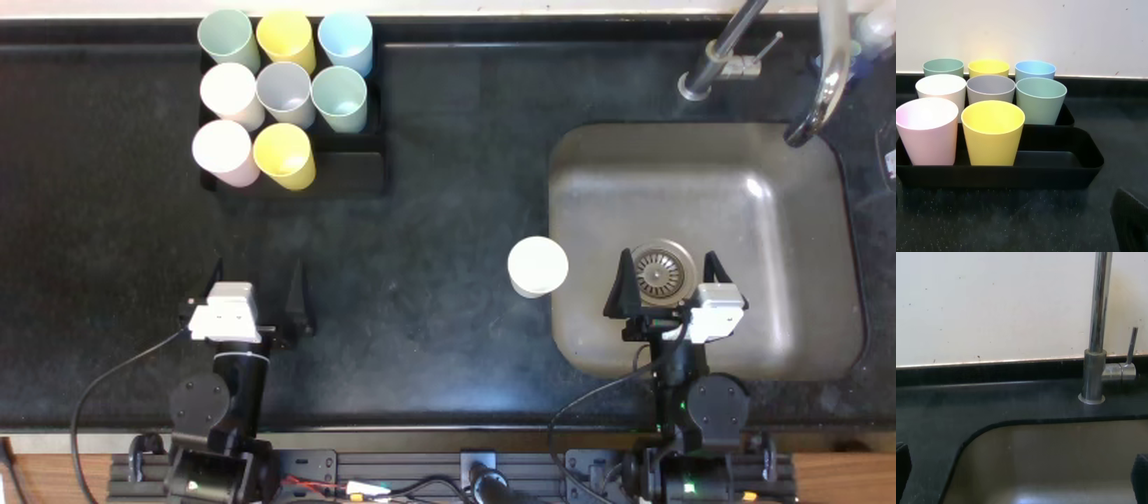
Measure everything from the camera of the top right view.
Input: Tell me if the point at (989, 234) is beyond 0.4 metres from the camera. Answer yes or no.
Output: no
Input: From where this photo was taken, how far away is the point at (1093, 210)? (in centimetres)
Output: 28.0 centimetres
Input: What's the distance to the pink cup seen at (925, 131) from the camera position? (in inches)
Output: 9.0 inches
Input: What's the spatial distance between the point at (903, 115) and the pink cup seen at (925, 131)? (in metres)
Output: 0.047 metres
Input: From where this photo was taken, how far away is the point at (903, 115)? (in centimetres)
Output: 25.1 centimetres
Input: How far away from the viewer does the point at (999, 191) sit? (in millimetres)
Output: 287 millimetres
